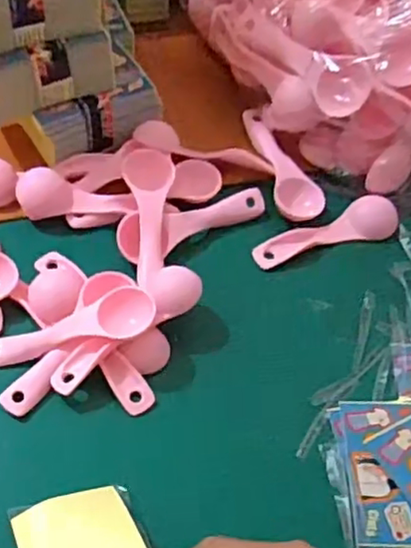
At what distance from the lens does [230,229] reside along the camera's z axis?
0.477 meters

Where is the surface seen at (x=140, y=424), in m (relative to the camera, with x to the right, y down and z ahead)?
(-0.039, 0.091, 0.371)

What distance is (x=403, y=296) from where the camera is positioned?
1.507 ft

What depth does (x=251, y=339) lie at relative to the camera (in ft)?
1.385

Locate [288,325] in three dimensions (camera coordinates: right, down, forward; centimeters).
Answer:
(5.5, 3.7, 43.3)

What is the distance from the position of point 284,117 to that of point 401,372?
0.209 meters

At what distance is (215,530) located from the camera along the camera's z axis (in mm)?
337

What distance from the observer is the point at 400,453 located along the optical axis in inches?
14.83

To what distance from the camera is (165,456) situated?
14.17 inches

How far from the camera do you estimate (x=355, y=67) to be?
0.475 meters

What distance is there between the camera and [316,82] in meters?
0.487

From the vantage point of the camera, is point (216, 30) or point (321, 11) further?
point (216, 30)

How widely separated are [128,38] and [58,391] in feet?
0.959

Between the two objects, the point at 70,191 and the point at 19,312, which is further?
the point at 70,191

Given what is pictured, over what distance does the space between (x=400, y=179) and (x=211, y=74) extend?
0.579ft

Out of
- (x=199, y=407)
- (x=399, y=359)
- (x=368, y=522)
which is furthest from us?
(x=399, y=359)

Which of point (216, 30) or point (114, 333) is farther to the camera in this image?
point (216, 30)

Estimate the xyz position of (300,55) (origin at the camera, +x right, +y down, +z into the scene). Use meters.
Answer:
(0.062, -0.144, 0.489)

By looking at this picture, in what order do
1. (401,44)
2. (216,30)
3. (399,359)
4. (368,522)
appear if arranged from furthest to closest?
(216,30) → (401,44) → (399,359) → (368,522)

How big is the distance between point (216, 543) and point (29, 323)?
0.651ft

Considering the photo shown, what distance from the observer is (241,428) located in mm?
382

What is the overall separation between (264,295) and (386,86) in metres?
0.157

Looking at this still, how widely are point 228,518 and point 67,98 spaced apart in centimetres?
30.4
